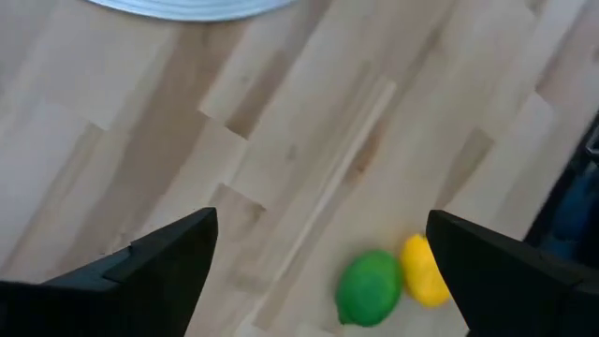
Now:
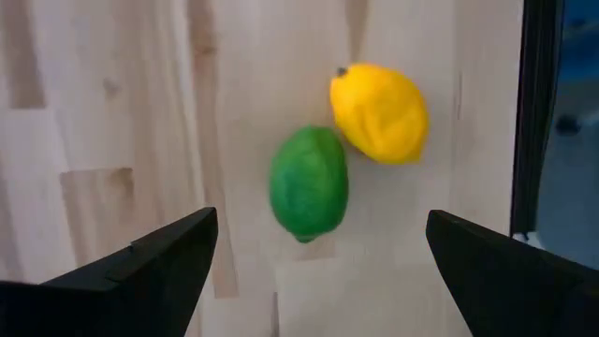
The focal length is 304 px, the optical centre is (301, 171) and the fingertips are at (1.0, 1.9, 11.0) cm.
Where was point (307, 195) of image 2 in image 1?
[371, 300]
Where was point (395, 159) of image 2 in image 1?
[426, 306]
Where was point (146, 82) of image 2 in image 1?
[314, 164]
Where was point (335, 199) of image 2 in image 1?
[384, 311]
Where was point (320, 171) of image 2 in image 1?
[389, 290]
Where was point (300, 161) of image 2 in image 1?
[383, 280]
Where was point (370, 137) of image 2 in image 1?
[422, 287]
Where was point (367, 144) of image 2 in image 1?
[417, 289]
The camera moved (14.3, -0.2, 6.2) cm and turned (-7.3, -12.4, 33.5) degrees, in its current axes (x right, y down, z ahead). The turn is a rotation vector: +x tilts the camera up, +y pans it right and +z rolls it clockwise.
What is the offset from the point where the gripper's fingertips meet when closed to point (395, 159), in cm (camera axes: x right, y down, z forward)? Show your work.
Match in image 1: (426, 306)
Lens distortion: small
Corrected for the turn = (426, 306) rotated by (7.3, 12.4, -33.5) degrees = (555, 160)
Disparity in x = 555 − 395 = 160 px
Pixels from centre = 555 − 301 = 254 px
Depth = (focal length × move right − pixels from centre × move ahead) ÷ disparity = (304 × 14.3 − 254 × 6.2) ÷ 160 = (4347.2 − 1574.8) ÷ 160 = 2772.4 ÷ 160 = 17.3 cm
Right of the camera = (x − centre x) × depth ÷ focal length = (395 − 301) × 17.3 ÷ 304 = 5.3 cm
Down from the camera = (y − centre y) × depth ÷ focal length = (159 − 171) × 17.3 ÷ 304 = -0.7 cm
From the fingertips = (right, down, depth) − fingertips = (5.3, -0.7, 17.3) − (1.0, 1.9, 11.0) = (4.3, -2.6, 6.3) cm
Between the fingers? no
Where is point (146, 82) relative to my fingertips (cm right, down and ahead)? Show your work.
Match in image 1: (314, 164)
Lens distortion: small
Corrected for the turn = (314, 164) rotated by (7.3, 12.4, -33.5) degrees = (361, 101)
Disparity in x = 361 − 146 = 215 px
Pixels from centre = 361 − 301 = 60 px
Depth = (focal length × move right − pixels from centre × move ahead) ÷ disparity = (304 × 14.3 − 60 × 6.2) ÷ 215 = (4347.2 − 372) ÷ 215 = 3975.2 ÷ 215 = 18.5 cm
Right of the camera = (x − centre x) × depth ÷ focal length = (146 − 301) × 18.5 ÷ 304 = -9.4 cm
Down from the camera = (y − centre y) × depth ÷ focal length = (82 − 171) × 18.5 ÷ 304 = -5.4 cm
From the fingertips = (right, down, depth) − fingertips = (-9.4, -5.4, 18.5) − (1.0, 1.9, 11.0) = (-10.4, -7.3, 7.5) cm
Between the fingers? no
